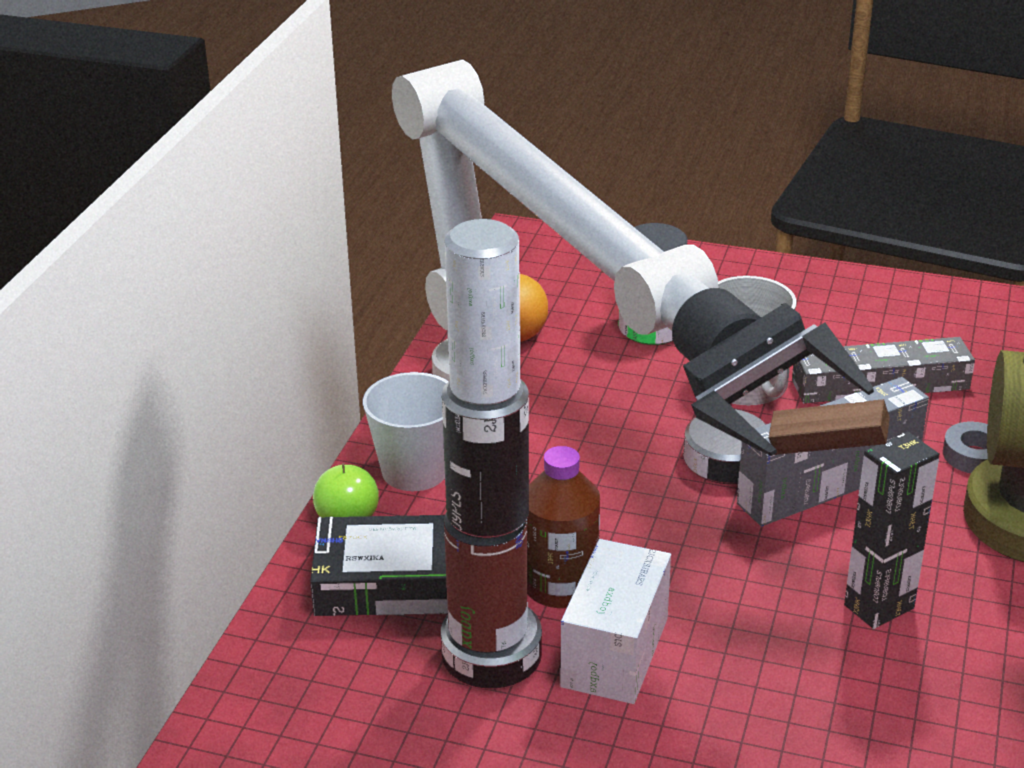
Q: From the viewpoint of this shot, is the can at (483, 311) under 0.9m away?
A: No
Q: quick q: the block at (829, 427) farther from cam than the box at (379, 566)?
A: No
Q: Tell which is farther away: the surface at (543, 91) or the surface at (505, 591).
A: The surface at (543, 91)
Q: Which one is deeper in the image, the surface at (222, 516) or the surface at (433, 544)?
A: The surface at (222, 516)
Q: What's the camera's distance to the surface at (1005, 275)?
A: 2.60m
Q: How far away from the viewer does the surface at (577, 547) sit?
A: 1.46m
